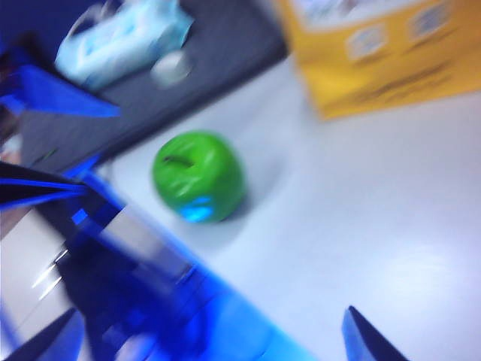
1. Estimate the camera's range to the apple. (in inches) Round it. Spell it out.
eleven inches
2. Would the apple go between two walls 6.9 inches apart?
yep
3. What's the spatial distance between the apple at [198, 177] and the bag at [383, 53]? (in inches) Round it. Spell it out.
seven inches
